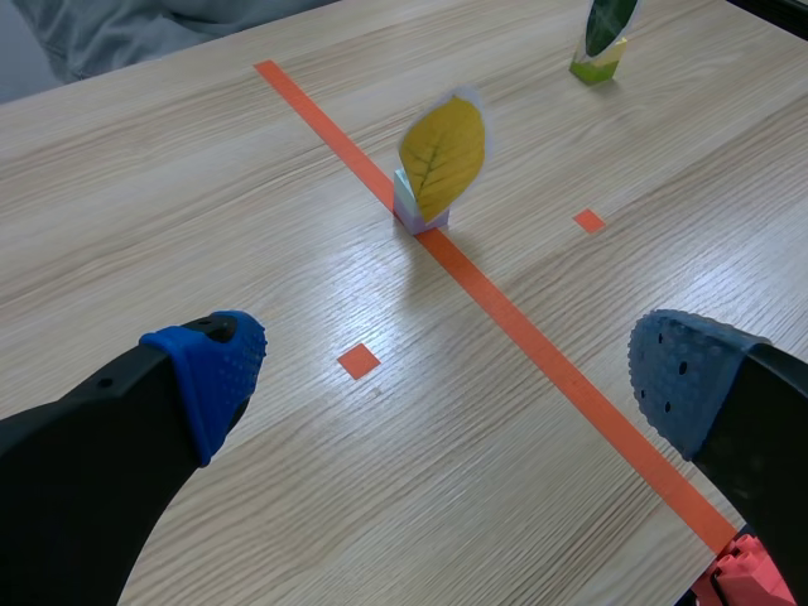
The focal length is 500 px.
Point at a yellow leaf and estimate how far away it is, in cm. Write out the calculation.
Pixel: (442, 154)
Edges: (410, 186), (482, 115)
Span in pixels = sqrt((482 - 410)**2 + (186 - 115)**2) = 101 px
Real span ~ 6.5 cm
Depth = focal length * real span / span in pixels = 500 * 6.5 / 101 = 32.2 cm
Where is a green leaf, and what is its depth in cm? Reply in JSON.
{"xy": [606, 23], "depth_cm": 44.9}
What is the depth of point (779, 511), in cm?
7.8
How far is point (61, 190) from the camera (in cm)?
37.9
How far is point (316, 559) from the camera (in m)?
0.257
